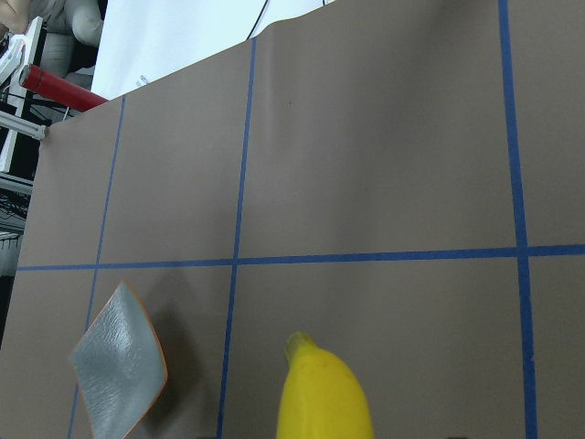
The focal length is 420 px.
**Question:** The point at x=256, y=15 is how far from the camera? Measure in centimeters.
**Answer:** 93.2 cm.

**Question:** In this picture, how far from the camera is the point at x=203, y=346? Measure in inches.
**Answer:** 26.4 in.

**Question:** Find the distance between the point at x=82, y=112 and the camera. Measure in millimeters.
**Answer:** 1115 mm.

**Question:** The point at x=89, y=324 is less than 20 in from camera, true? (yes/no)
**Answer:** No.

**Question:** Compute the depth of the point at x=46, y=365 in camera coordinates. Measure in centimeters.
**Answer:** 93.5 cm.

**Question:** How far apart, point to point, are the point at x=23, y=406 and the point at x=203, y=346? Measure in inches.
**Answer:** 23.4 in.

